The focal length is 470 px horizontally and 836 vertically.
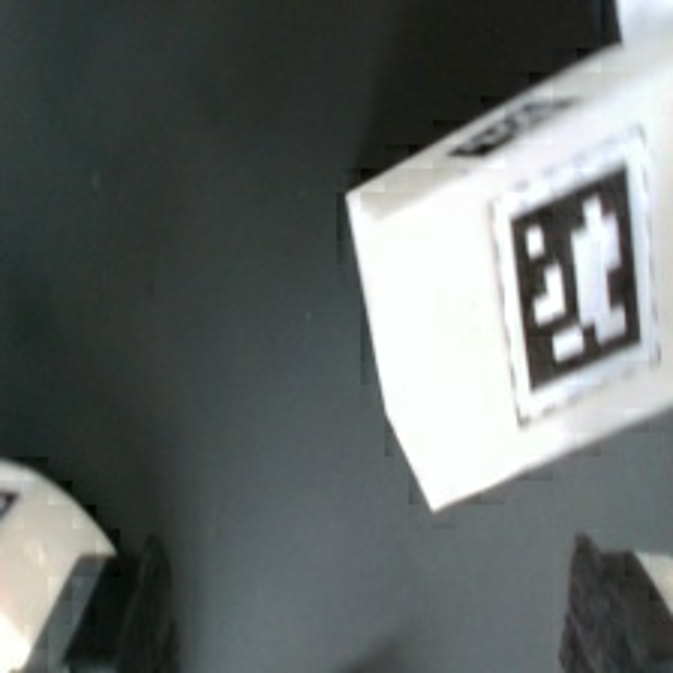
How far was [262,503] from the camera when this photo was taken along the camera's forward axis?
13.7 cm

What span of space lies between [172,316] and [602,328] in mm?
103

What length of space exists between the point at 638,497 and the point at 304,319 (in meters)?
0.094

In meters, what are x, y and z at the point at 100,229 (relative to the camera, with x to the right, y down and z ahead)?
(-0.064, -0.015, 0.127)

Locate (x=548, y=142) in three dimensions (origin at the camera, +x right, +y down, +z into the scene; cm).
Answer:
(3.6, -1.8, 8.2)

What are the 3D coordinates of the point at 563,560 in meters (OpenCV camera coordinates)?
(0.062, 0.036, 0.133)

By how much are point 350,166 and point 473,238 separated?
42 millimetres

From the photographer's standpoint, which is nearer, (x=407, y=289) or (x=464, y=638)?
(x=407, y=289)

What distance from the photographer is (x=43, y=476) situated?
141mm

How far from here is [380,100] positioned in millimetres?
116

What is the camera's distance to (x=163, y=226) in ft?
0.412

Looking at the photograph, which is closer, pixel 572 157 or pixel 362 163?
pixel 572 157

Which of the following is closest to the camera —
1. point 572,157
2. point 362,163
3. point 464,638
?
point 572,157

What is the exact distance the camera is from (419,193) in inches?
3.44

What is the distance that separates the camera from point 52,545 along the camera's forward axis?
0.129 metres

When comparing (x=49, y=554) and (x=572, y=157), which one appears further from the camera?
(x=49, y=554)

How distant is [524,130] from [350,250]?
0.160 ft

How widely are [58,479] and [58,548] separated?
15 mm

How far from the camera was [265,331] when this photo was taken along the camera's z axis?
0.128 meters

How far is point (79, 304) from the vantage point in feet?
0.430

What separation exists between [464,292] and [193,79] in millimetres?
74

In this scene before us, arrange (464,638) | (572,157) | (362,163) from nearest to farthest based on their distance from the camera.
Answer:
1. (572,157)
2. (362,163)
3. (464,638)

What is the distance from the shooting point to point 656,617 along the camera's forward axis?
69 millimetres
